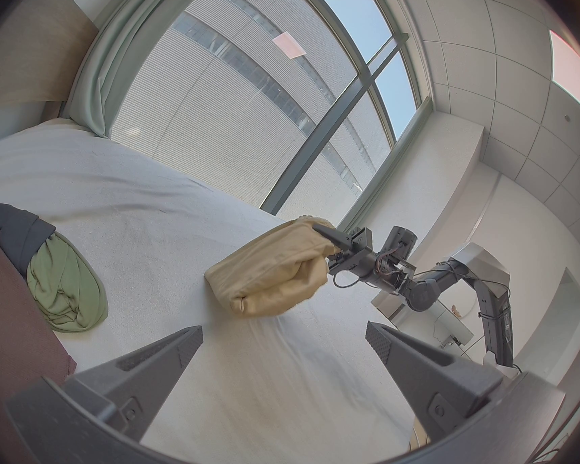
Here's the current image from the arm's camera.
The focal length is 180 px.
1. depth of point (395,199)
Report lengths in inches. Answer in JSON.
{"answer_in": 76.0}
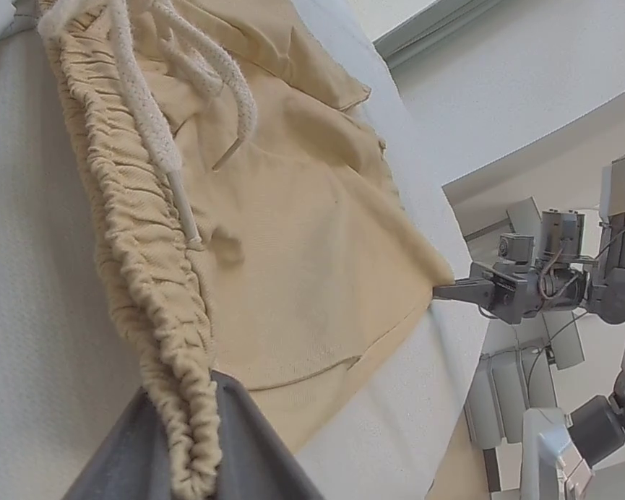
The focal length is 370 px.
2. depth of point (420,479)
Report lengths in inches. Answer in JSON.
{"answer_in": 13.0}
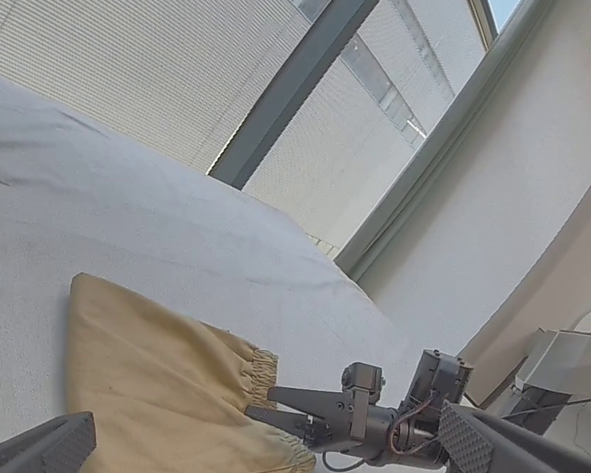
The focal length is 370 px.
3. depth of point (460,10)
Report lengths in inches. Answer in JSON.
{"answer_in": 70.4}
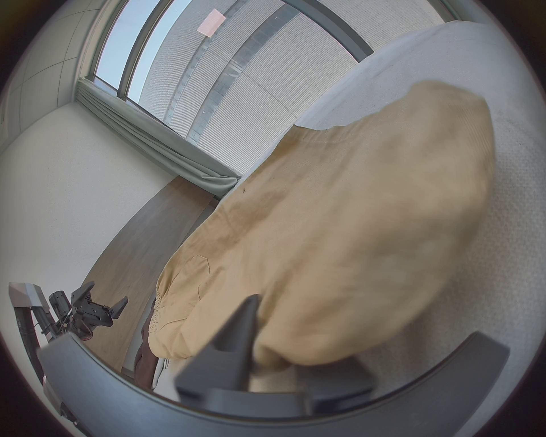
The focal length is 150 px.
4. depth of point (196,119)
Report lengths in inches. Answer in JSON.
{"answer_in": 38.8}
